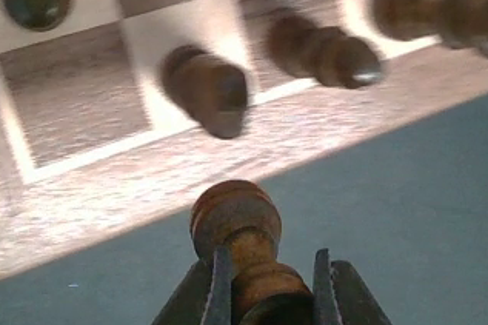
Input: Quick check: width of the corner square?
1) 0.1 inches
2) 0.3 inches
3) 0.6 inches
4) 1.1 inches
Output: 4
